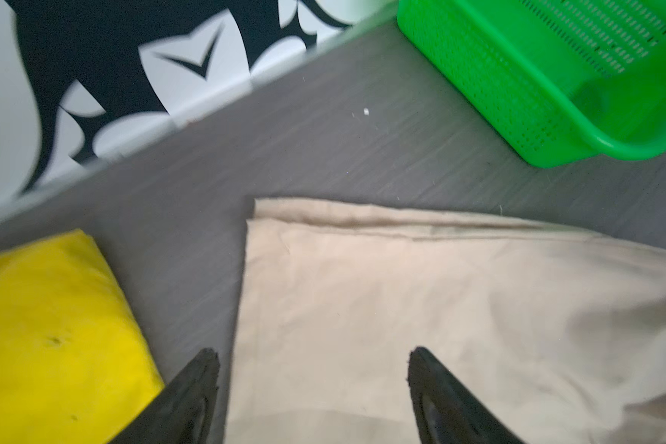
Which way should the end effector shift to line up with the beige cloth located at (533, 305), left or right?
Hmm, right.
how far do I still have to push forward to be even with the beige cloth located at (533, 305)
Estimated 15.2 centimetres.
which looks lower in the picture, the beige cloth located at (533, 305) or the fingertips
In the picture, the fingertips appear lower than the beige cloth located at (533, 305).
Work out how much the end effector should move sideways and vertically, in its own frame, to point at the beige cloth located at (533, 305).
You'd move 25.5 centimetres right and 12.2 centimetres down.
